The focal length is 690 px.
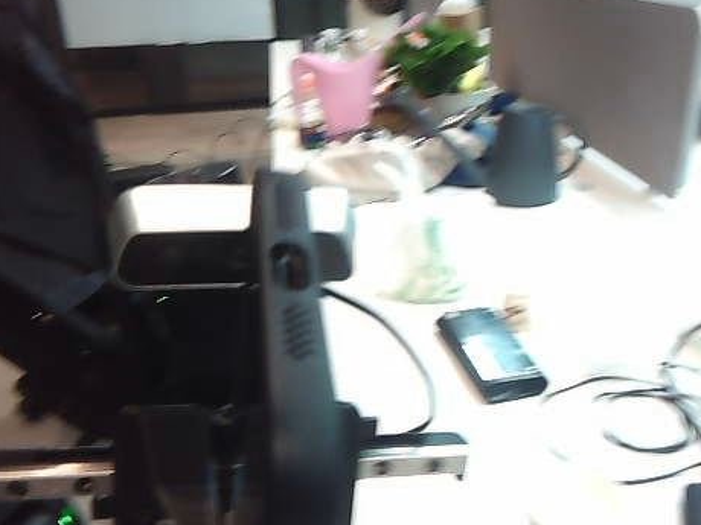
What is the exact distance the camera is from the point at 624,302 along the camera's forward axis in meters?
0.935

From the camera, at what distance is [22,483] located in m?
0.224

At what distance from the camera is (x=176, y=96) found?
4822 mm

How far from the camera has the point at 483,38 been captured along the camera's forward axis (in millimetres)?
2271

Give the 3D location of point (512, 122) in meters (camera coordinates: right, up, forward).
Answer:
(0.297, 0.257, 1.259)

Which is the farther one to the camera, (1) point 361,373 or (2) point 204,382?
(1) point 361,373

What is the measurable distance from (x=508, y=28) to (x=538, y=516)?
1.775 m

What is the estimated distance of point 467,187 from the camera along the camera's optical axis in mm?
1402

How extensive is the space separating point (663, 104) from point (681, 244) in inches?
10.75

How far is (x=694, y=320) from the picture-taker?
819 millimetres

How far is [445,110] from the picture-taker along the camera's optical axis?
1.621 metres

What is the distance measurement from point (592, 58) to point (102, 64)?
12.919ft

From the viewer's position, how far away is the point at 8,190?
1.454 metres

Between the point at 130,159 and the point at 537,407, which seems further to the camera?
the point at 130,159

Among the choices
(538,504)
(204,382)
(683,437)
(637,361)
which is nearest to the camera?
(204,382)

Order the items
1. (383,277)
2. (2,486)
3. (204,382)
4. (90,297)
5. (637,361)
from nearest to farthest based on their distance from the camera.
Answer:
(2,486)
(204,382)
(90,297)
(637,361)
(383,277)

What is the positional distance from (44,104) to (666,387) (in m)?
1.259

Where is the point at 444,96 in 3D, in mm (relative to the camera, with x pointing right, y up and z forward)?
(219, 387, 1613)

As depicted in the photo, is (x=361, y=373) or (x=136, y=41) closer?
(x=361, y=373)

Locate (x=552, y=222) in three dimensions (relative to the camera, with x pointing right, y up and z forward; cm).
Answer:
(35.6, 7.0, 120.4)

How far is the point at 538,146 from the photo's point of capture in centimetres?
125.3

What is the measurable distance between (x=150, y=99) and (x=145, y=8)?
2.431 ft

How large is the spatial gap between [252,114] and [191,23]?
0.823m
